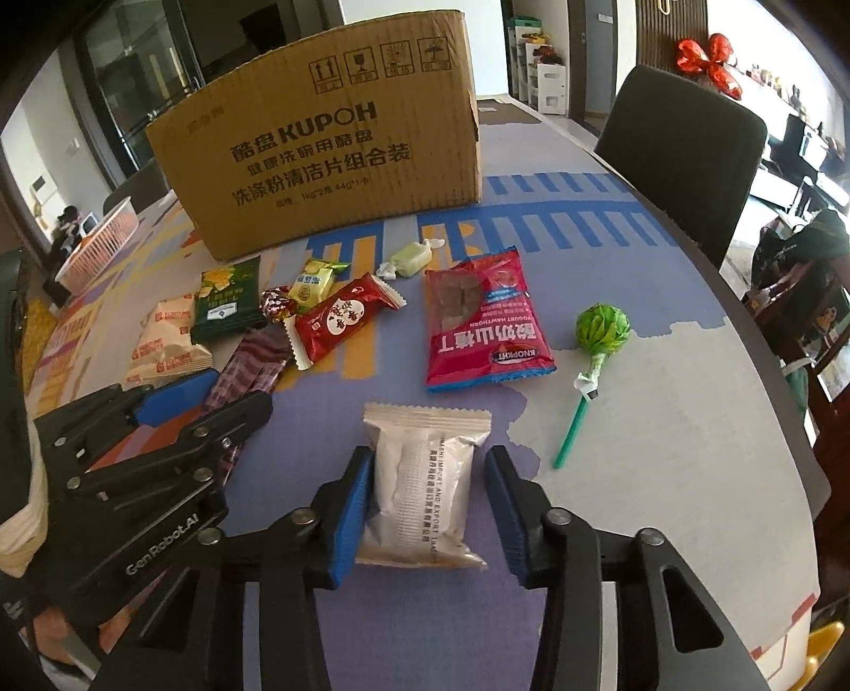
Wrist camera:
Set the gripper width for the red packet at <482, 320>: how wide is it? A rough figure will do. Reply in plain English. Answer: 5 centimeters or so.
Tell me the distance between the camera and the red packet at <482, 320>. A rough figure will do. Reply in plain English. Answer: Its depth is about 14 centimeters.
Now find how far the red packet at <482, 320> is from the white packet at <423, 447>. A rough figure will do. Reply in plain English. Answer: approx 7 centimeters
